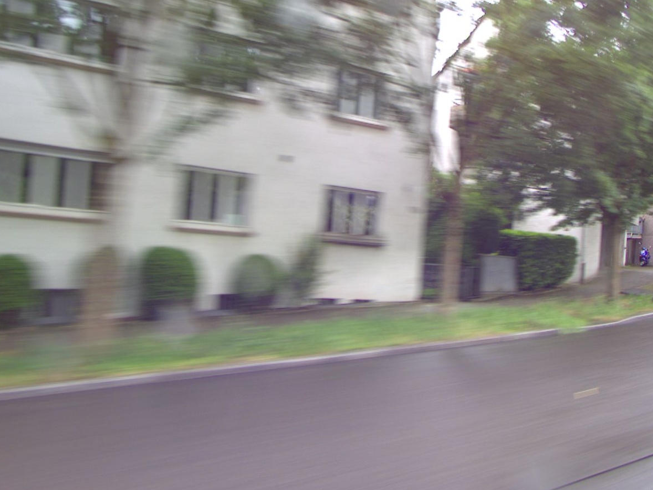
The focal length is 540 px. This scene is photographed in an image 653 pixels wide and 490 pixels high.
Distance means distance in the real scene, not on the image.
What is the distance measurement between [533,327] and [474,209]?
23.3ft

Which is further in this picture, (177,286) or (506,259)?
(506,259)

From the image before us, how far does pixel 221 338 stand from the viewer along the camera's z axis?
8.42 meters

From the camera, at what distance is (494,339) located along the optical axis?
31.5 ft

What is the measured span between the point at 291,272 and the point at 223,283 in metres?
1.63

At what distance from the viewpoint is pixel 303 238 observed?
1310cm

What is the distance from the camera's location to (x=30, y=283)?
32.4 ft

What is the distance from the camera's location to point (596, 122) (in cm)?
1209

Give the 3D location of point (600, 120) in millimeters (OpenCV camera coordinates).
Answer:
(6093, -2658, 11979)

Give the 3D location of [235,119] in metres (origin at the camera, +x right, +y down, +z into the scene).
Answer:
(-2.05, -2.72, 12.36)

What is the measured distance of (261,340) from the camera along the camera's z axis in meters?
8.40

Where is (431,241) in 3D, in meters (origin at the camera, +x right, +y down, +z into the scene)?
(3.35, -0.11, 17.39)

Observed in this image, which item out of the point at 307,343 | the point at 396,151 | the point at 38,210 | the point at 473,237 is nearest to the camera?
the point at 307,343

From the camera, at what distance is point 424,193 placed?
59.3 feet

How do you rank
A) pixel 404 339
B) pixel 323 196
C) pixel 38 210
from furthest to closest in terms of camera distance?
pixel 323 196, pixel 38 210, pixel 404 339

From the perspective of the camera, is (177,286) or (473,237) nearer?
(177,286)

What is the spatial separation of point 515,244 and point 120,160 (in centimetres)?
1377

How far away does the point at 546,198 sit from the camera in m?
13.9

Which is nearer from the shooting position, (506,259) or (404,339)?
(404,339)

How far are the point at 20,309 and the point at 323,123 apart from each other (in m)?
7.58

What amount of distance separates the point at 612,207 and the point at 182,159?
37.1ft

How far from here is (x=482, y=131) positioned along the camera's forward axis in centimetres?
1259

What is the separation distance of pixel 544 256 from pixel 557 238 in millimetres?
1031
